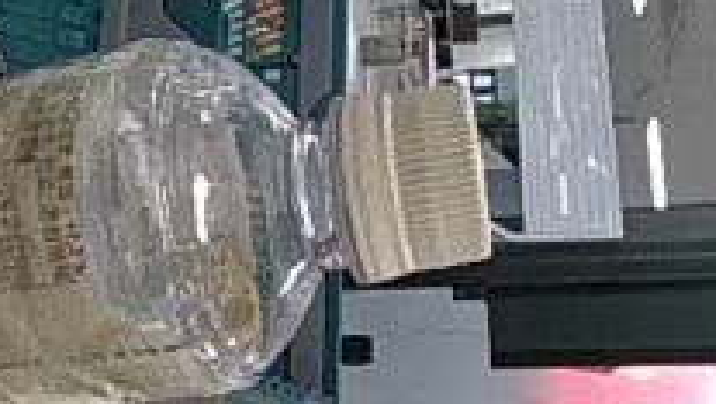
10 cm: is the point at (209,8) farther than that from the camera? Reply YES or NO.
YES.

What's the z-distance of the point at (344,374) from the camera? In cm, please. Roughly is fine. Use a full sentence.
The z-distance from the camera to the point at (344,374) is 233 cm.

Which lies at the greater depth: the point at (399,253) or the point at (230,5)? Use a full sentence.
Of the point at (399,253) and the point at (230,5), the one farther from the camera is the point at (230,5).

